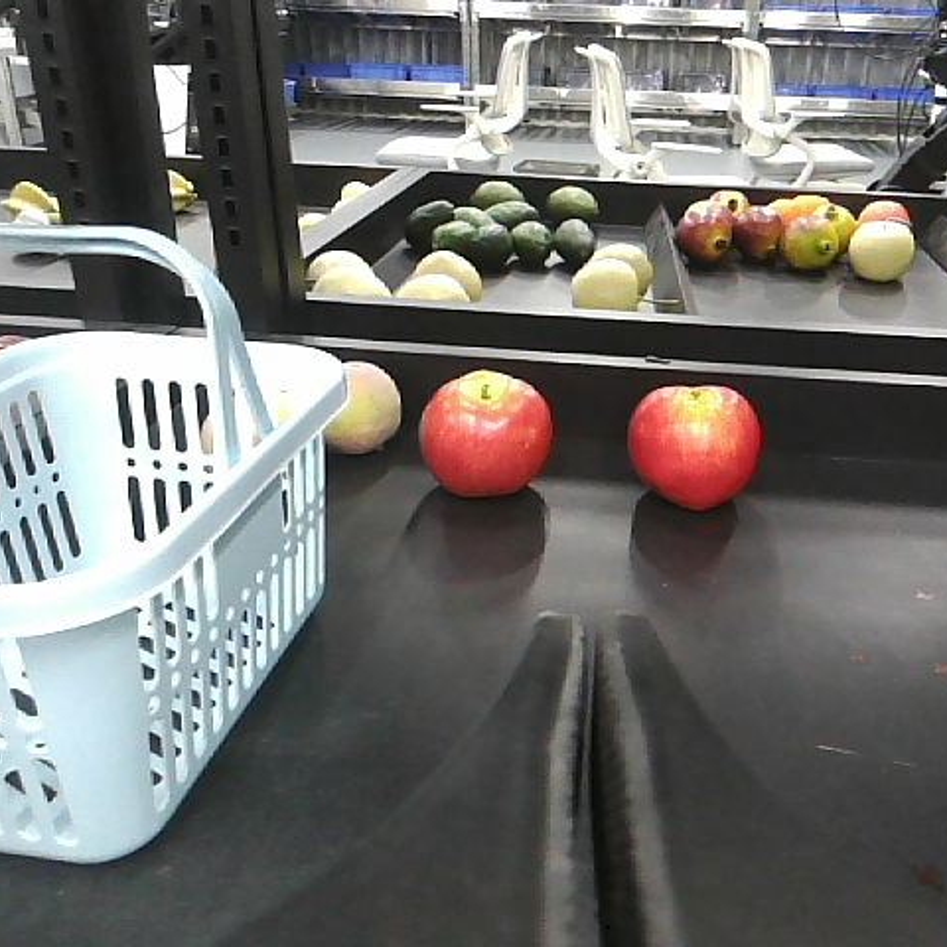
Query: Is the basket seen at (x=145, y=571) beyond where the jaws end up after a 100 millimetres advance along their pointing direction?
Result: Yes.
Query: Does aligning the hand with the basket seen at (x=145, y=571) involve moving right?
Result: No.
